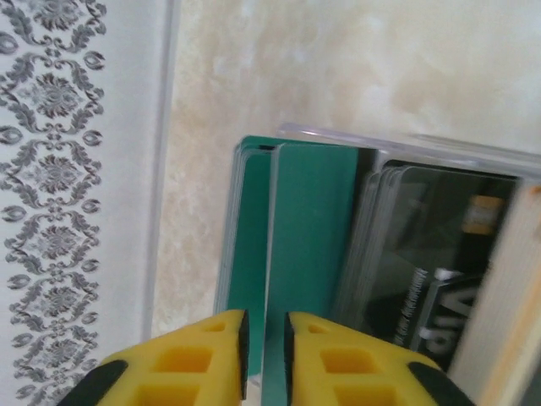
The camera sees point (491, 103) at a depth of 120 mm.
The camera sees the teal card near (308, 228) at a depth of 93 mm.
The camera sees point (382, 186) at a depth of 87 mm.
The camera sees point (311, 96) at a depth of 172 mm.
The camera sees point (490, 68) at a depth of 119 mm.
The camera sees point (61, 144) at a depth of 255 mm.
